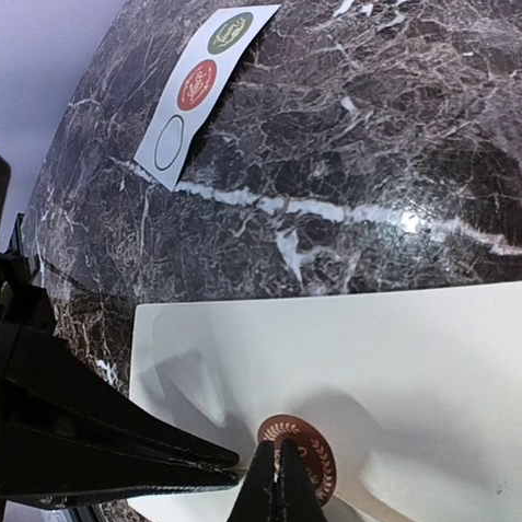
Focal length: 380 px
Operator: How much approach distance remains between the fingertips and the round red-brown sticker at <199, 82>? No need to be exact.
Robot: 6in
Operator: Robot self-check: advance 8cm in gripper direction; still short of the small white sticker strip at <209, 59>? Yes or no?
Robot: Yes
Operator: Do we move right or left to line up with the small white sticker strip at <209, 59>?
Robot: Left
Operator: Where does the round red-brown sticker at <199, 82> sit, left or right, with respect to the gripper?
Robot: Left
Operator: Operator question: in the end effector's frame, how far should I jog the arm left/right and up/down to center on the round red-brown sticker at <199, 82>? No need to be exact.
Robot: 2in left, 4in up
